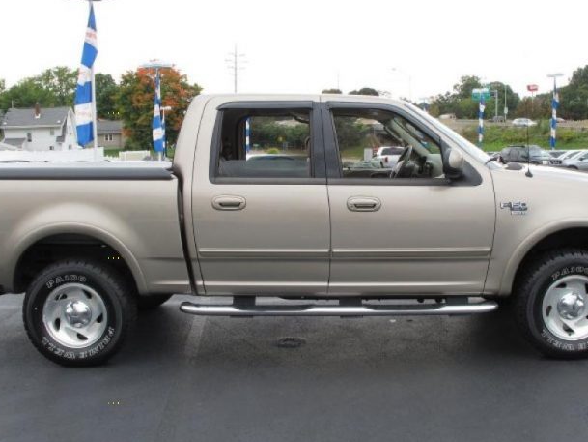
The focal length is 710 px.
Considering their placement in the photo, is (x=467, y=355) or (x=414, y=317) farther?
(x=414, y=317)

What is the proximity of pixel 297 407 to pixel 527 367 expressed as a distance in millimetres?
1878

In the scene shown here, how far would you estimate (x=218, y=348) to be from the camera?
5940 mm

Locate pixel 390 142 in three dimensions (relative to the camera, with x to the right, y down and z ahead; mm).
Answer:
(781, -633, 5736)

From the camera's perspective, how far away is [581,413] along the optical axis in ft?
14.5

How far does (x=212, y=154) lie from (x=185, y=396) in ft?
5.76

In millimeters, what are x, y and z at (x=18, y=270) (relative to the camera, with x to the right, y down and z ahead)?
(-2118, 378, 5502)

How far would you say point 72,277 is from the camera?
535 centimetres

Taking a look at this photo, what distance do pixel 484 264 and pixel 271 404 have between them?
6.16 feet

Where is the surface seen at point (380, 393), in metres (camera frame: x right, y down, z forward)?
(0.59, 1.17, 4.85)

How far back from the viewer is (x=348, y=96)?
5.53 m

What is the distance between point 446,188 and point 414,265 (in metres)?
0.61

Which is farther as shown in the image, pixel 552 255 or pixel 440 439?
pixel 552 255

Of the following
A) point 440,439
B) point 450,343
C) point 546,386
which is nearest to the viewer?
point 440,439

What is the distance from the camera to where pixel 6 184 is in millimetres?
5307

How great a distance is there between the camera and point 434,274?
527cm

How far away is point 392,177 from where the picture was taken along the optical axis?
559 centimetres

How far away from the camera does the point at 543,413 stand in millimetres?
4431

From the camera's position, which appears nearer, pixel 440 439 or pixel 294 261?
pixel 440 439

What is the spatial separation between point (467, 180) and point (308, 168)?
1.18m

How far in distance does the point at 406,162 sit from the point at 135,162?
2.41 m

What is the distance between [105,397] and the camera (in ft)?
15.8

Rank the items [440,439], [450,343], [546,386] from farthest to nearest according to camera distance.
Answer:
[450,343] → [546,386] → [440,439]
